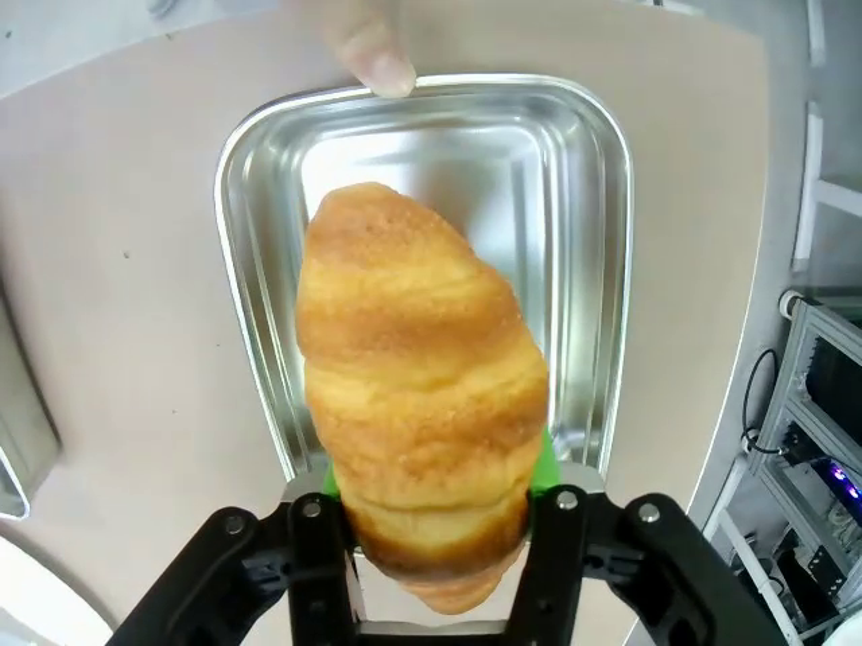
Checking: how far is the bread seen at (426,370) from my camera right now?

0.095 metres

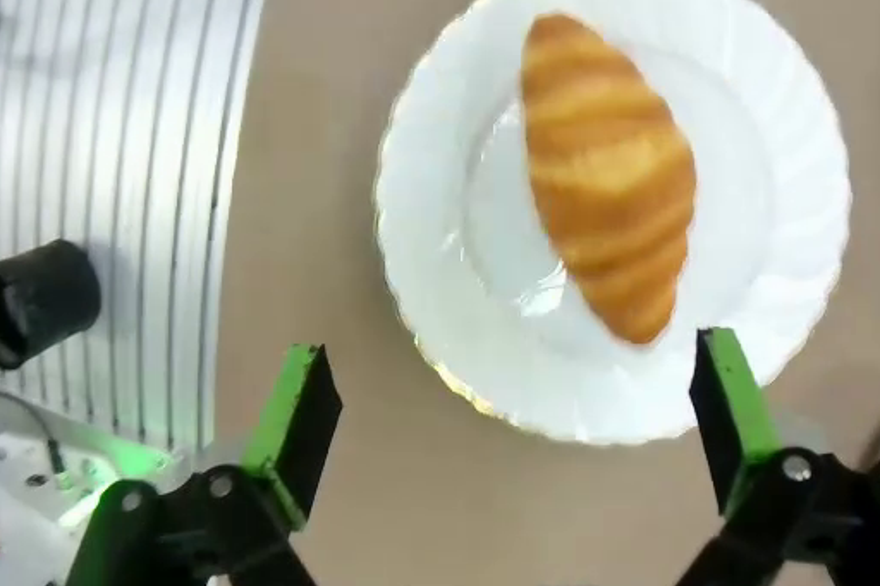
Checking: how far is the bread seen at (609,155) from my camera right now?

0.231 metres

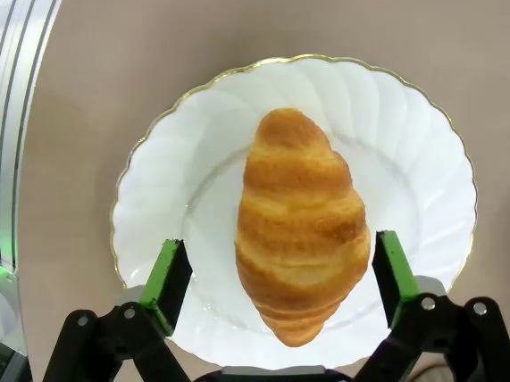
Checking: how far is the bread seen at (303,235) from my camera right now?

0.133 metres

